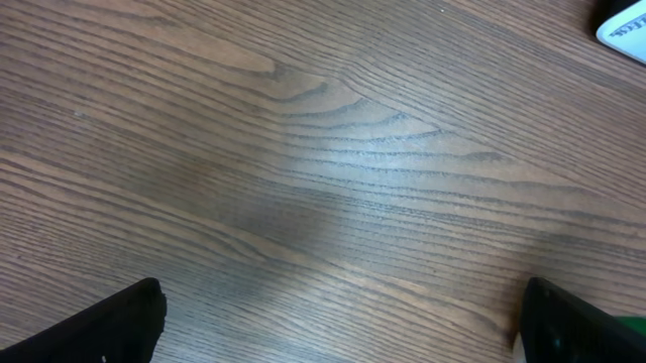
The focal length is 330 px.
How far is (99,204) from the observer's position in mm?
228

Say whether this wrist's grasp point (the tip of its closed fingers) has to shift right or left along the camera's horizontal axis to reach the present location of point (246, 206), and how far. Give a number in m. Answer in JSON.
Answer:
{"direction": "left", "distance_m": 0.056}

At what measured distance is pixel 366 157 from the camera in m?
0.245

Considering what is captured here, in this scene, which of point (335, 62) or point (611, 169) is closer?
point (335, 62)

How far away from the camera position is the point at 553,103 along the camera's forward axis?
25.7 cm

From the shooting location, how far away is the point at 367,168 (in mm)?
245

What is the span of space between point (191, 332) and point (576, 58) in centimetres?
36.4

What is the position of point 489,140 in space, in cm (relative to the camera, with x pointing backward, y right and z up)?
(-25.4, 12.7, 3.2)

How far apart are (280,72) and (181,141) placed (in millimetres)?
86

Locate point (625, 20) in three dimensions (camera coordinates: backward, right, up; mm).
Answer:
(-230, 212, 114)

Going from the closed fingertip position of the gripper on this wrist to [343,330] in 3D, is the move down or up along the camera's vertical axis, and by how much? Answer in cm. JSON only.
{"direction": "down", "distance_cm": 8.0}

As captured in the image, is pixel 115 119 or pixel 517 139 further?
pixel 517 139

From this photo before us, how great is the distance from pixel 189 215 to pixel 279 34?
14.4 cm

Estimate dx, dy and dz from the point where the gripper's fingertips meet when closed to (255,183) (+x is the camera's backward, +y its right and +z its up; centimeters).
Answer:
(-14.3, -4.9, 3.3)

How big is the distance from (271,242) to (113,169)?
12.1cm

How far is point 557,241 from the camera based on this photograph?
265 millimetres

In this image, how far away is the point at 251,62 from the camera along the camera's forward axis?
0.232 metres

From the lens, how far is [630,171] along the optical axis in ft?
0.879

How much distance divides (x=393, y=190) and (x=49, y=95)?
0.249 meters

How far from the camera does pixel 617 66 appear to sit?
0.261 meters

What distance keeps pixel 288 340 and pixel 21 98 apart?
25.2cm

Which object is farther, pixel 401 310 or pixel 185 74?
pixel 401 310

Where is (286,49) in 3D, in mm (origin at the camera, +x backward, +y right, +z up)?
(-234, -28, 95)

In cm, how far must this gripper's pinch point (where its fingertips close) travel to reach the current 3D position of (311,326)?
17.1

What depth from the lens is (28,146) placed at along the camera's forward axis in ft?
0.726
